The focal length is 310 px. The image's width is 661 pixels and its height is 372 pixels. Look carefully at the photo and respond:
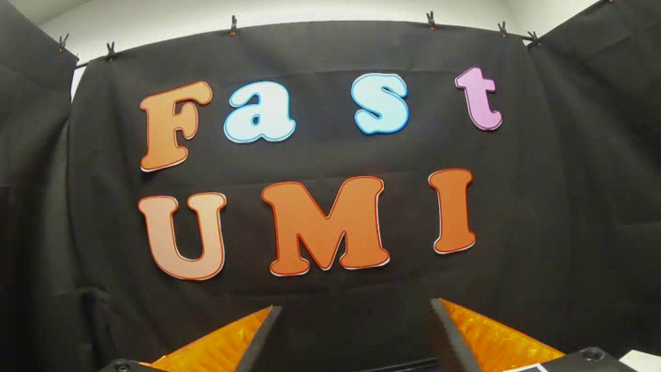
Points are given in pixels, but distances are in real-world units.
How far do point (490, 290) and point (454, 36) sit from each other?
47.49 inches

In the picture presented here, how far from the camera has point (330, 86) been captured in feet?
3.370

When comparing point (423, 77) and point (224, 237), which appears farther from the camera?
point (423, 77)

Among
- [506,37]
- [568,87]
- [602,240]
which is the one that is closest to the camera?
[602,240]

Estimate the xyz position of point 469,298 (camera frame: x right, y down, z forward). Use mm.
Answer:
(478, 453, 926)

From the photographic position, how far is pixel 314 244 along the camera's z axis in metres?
0.911

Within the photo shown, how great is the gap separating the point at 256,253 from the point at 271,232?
0.089 meters

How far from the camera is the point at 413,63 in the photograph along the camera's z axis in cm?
107.1

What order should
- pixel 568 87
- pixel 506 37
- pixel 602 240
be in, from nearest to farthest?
pixel 602 240 → pixel 568 87 → pixel 506 37

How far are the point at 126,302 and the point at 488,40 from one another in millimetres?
1956

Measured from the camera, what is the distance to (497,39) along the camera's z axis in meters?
1.125

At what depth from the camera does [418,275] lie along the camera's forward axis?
926 millimetres

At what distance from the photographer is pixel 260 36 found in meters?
1.075

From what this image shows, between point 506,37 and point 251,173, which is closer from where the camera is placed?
point 251,173

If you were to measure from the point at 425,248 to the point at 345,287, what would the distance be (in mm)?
291

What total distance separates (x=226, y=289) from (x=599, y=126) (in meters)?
1.553

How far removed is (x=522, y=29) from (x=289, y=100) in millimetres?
1547

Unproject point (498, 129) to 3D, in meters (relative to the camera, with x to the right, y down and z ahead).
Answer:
(0.641, -0.250, 1.035)

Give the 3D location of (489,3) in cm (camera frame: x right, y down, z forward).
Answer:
(102.5, -140.6, 148.7)

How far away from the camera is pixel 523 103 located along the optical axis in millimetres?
1060

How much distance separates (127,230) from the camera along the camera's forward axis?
3.017 ft

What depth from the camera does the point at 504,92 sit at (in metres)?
1.069
